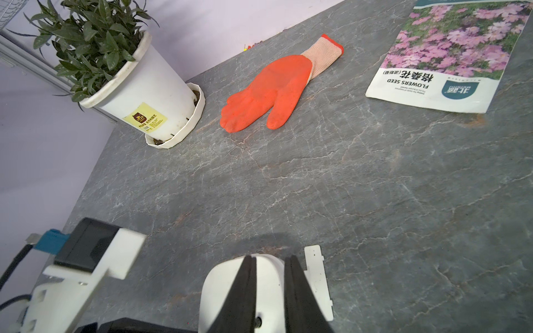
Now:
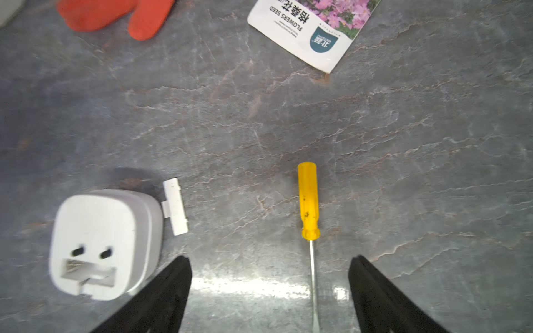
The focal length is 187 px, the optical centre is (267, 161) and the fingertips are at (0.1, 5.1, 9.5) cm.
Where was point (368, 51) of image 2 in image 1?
[527, 84]
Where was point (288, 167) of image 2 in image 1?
[470, 223]
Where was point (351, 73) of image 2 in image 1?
[516, 108]
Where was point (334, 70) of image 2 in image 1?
[489, 110]
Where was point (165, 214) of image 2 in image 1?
[309, 285]
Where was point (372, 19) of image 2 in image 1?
[515, 59]
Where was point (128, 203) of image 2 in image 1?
[273, 262]
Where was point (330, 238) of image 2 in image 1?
out of view
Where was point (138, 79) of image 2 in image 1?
[272, 156]
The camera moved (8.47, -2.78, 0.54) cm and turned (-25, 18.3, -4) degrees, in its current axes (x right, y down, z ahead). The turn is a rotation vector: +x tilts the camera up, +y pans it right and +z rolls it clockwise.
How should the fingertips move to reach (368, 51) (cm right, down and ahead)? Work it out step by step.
Same point in image 1: (527, 84)
Lens distortion: small
Corrected for the turn = (527, 84) rotated by (25, -18.3, 4) degrees = (446, 29)
Disparity in x = 446 - 368 = 78 px
Pixels from centre = 446 - 267 = 179 px
Depth = (focal length * move right - pixels from centre * move ahead) / disparity = (187 * 8.47 - 179 * 0.54) / 78 = (1583.89 - 96.66) / 78 = 1487.23 / 78 = 19.1 cm
Right of the camera ~ 10.4 cm
Down from the camera ~ -10.6 cm
From the fingertips = (right, down, depth) - fingertips = (10.4, -10.6, 19.1) - (0.1, 5.1, 9.5) = (10.3, -15.7, 9.6) cm
Between the fingers? no
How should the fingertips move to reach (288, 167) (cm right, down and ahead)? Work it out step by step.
Same point in image 1: (470, 223)
Lens distortion: small
Corrected for the turn = (470, 223) rotated by (25, -18.3, 4) degrees = (364, 143)
Disparity in x = 364 - 288 = 76 px
Pixels from centre = 364 - 267 = 97 px
Depth = (focal length * move right - pixels from centre * move ahead) / disparity = (187 * 8.47 - 97 * 0.54) / 76 = (1583.89 - 52.38) / 76 = 1531.51 / 76 = 20.2 cm
Right of the camera ~ 2.2 cm
Down from the camera ~ 0.5 cm
From the fingertips = (right, down, depth) - fingertips = (2.2, 0.5, 20.2) - (0.1, 5.1, 9.5) = (2.1, -4.6, 10.7) cm
Between the fingers? no
